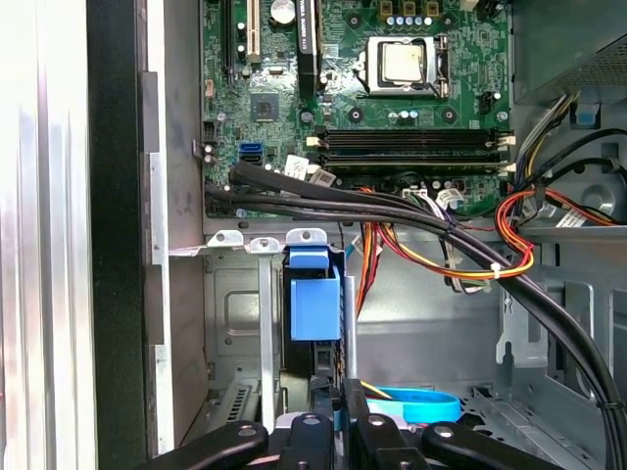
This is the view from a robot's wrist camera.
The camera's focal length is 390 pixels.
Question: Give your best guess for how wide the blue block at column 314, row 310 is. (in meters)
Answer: 0.020 metres

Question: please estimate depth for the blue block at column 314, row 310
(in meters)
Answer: 0.164 metres

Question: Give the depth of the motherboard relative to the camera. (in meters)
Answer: 0.304 metres

